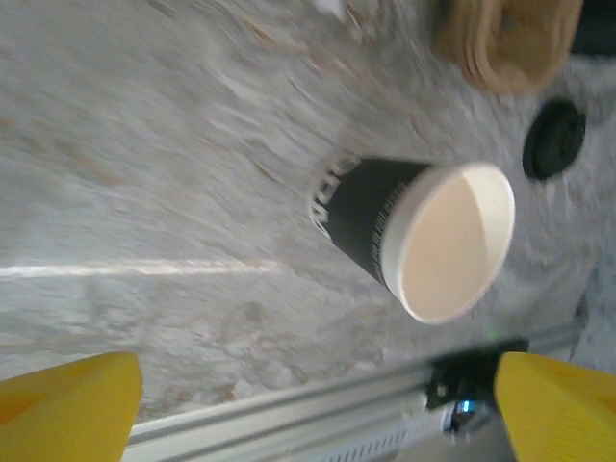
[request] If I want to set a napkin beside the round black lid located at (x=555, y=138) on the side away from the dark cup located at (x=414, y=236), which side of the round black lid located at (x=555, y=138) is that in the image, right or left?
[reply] right
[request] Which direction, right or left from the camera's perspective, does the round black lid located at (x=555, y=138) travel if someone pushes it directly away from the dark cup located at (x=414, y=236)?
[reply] right
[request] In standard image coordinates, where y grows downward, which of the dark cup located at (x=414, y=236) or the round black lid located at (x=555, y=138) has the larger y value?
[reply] the dark cup
